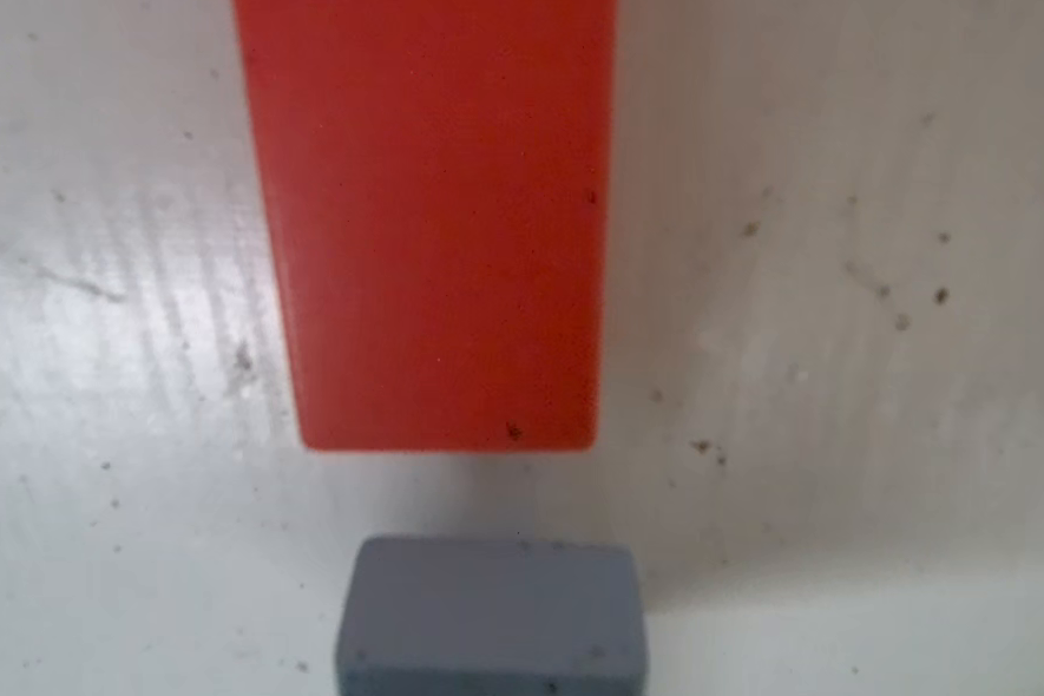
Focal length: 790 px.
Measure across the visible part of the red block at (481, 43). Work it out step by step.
Actual size ≈ 3.0 cm
Endpoints: (242, 49), (612, 41)
Size in the image = sqrt((612 - 242)^2 + (49 - 41)^2) = 370 px
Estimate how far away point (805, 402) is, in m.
0.10
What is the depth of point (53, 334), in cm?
9.1
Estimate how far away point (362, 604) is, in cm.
8.5
